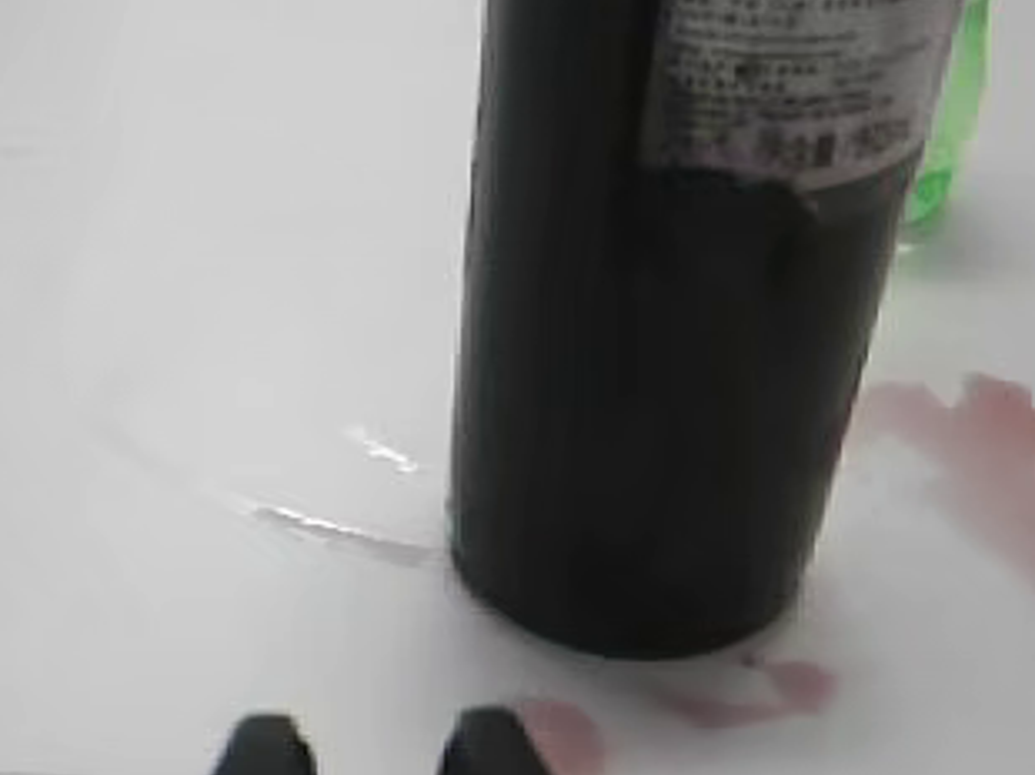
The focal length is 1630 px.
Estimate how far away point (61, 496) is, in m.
0.272
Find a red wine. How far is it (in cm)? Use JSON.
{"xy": [719, 1], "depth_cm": 17.8}
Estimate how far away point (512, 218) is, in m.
0.209
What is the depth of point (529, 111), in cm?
19.8
